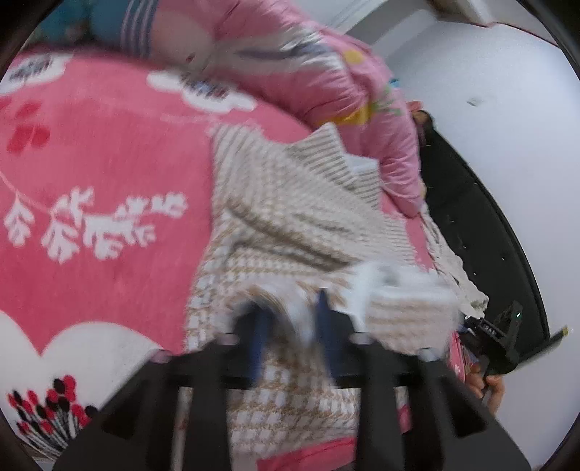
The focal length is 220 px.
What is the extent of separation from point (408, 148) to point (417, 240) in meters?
0.319

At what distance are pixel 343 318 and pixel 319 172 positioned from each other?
1.087 feet

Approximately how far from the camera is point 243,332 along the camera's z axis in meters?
0.086

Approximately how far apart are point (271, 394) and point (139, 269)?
127 mm

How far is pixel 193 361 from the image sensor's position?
0.068 m

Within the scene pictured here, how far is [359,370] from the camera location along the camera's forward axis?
0.067 meters

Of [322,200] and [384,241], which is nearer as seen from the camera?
[322,200]

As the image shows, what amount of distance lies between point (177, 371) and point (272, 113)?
1.744ft

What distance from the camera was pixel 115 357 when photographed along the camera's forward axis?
96mm

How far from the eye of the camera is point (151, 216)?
16.6 cm

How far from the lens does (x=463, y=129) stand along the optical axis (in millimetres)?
1017

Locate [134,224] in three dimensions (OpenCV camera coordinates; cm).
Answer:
(-12.8, -1.7, 15.1)

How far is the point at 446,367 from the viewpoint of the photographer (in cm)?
5.8

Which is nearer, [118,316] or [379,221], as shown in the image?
[118,316]

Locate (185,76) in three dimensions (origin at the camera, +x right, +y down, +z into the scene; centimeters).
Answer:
(-22.7, -36.5, 34.4)

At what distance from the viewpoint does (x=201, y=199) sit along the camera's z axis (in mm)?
209

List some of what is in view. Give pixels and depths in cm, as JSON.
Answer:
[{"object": "pink bed blanket", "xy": [109, 163], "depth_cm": 15.3}, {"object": "beige-and-white knit garment", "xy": [290, 203], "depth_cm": 24.3}, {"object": "bunched pink quilt", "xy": [326, 73], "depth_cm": 43.1}, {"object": "black panel", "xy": [471, 217], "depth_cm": 78.5}]

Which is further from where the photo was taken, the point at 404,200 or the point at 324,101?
the point at 404,200
